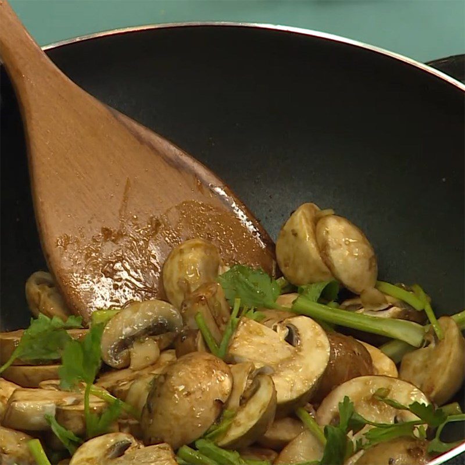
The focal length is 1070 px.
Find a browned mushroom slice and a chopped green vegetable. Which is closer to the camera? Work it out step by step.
Browned mushroom slice: pixel (186, 400), depth ≈ 33.1 cm
Chopped green vegetable: pixel (361, 321), depth ≈ 38.7 cm
Depths: 33.1 < 38.7
Closer: browned mushroom slice
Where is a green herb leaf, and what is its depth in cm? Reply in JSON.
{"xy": [249, 287], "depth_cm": 39.7}
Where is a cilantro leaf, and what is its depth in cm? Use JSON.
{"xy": [81, 359], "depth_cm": 36.1}
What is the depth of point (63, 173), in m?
0.417
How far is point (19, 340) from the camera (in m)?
0.384
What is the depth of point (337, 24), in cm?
50.8
